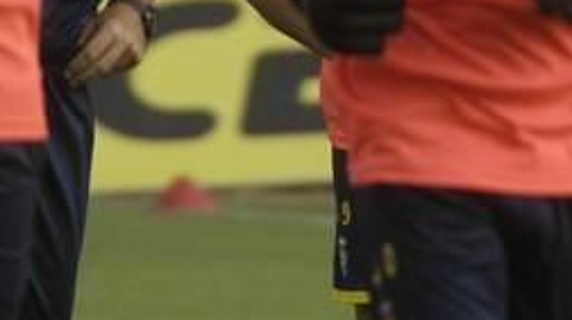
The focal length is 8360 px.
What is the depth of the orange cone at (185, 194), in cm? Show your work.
Edges: (157, 199), (213, 199)
True size ~ 27.4 cm
Size in the image = 213 - 157 = 56 px
Distance from the camera = focal length * true size / size in the image = 8360 * 27.4 / 56 = 4090.4 cm
